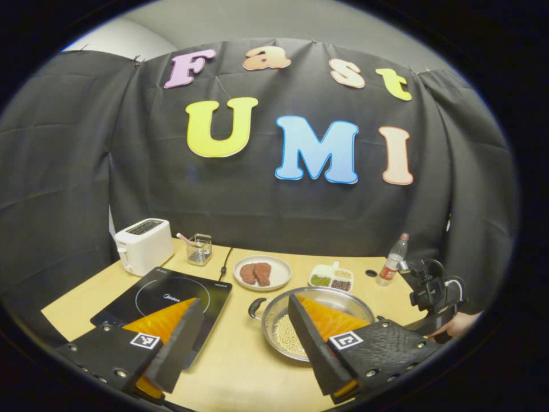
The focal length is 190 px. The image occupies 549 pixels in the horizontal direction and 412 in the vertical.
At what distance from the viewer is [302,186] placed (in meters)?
0.805

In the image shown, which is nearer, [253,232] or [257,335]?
[257,335]

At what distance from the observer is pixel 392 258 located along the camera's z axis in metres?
0.572

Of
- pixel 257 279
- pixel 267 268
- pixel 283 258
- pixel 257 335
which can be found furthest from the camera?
pixel 283 258

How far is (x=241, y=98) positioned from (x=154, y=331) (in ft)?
3.021

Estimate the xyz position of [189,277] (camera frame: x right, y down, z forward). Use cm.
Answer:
(-26.7, 26.1, 49.7)

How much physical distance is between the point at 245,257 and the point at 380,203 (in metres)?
0.719

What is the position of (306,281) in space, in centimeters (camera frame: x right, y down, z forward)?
(13.0, 31.9, 62.7)

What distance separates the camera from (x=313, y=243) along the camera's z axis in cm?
86.7

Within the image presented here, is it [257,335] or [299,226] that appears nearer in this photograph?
[257,335]

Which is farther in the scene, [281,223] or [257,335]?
[281,223]

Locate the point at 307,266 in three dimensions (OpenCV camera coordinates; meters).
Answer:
(0.151, 0.293, 0.738)

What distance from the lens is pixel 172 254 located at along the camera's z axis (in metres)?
0.677

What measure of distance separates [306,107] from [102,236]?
132.5cm

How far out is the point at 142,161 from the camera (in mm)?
772

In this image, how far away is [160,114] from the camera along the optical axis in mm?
719

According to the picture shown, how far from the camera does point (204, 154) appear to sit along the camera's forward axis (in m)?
0.770

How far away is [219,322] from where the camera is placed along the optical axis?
0.383 metres

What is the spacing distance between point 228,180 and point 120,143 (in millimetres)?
745

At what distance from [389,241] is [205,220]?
0.988m

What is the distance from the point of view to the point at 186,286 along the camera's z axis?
1.477ft

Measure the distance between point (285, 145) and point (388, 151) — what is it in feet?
1.715

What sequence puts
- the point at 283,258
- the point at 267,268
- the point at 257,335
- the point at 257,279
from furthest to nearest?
the point at 283,258 → the point at 267,268 → the point at 257,279 → the point at 257,335
